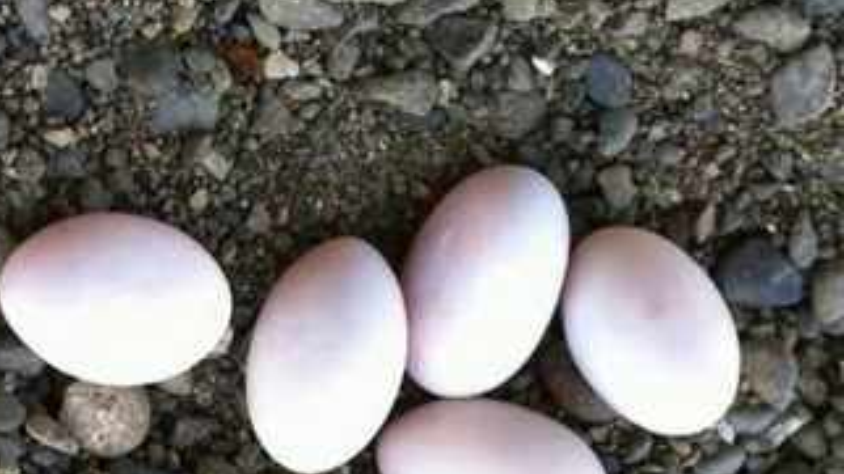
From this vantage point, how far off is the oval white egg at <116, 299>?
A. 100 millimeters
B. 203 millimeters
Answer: B
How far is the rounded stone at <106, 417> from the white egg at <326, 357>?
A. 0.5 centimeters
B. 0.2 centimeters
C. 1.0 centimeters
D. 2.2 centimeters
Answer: D
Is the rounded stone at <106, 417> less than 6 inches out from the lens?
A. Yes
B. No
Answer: B
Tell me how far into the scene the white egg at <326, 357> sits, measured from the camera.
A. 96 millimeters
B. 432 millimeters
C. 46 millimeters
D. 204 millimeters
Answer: D
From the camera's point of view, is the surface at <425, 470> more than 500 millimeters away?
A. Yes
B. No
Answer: B
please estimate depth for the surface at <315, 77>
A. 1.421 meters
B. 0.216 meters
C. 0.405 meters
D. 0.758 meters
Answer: B
